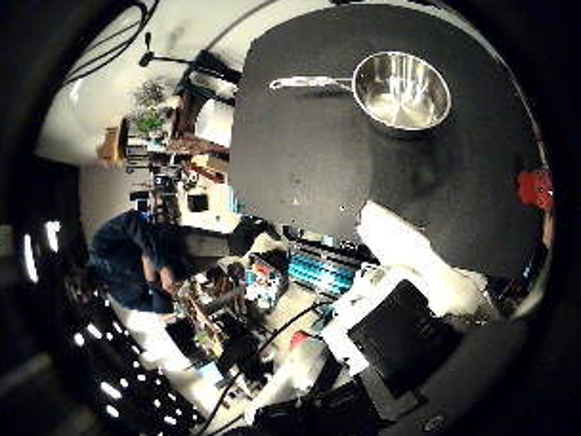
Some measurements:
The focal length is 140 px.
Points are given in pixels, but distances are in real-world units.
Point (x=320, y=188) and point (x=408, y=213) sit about 206 mm from each other.
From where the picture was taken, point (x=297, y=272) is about 548 mm away.
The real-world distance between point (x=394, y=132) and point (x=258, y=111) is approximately 435 mm.
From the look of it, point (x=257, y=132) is 449 mm from the camera.
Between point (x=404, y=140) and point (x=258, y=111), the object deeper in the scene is point (x=258, y=111).
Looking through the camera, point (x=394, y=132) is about 204 mm away.
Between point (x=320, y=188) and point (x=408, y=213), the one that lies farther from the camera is point (x=320, y=188).
